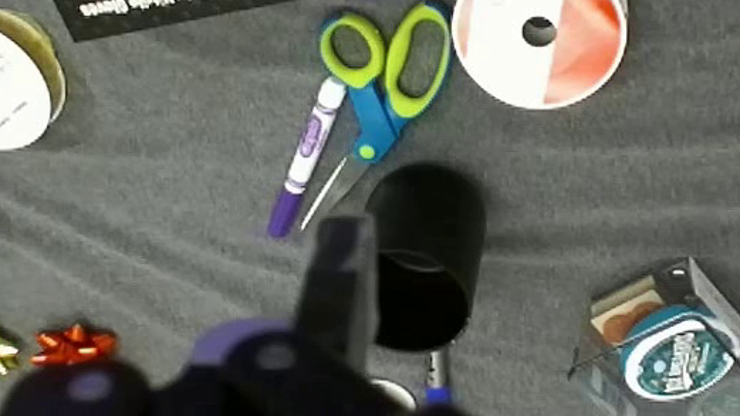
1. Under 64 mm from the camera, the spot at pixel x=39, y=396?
No.
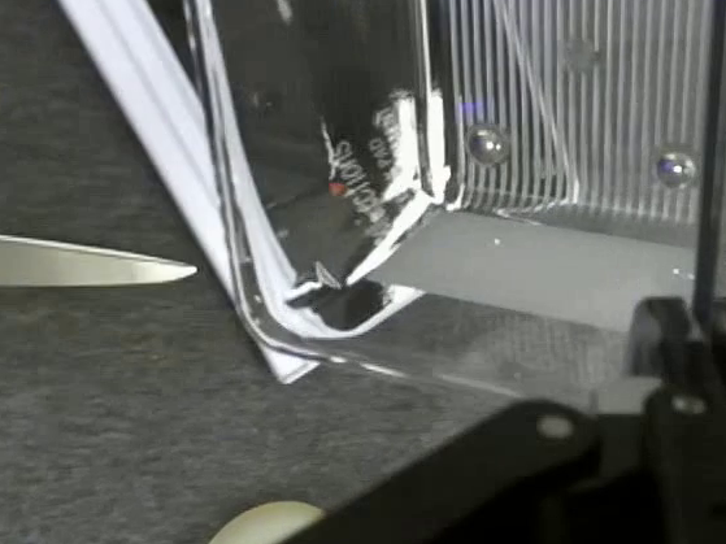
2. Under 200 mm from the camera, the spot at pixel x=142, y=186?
No.
